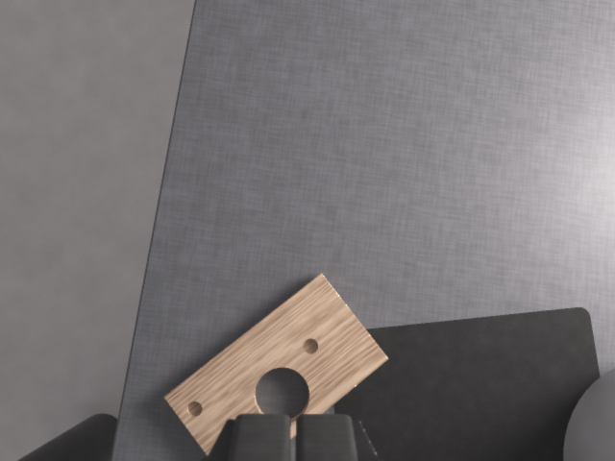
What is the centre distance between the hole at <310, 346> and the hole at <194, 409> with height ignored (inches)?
around 4 in
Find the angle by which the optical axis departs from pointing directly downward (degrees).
around 8°
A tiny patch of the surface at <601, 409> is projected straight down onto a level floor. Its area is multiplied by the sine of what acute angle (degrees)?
around 6°
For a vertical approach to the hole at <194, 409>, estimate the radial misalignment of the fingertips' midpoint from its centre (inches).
around 3 in
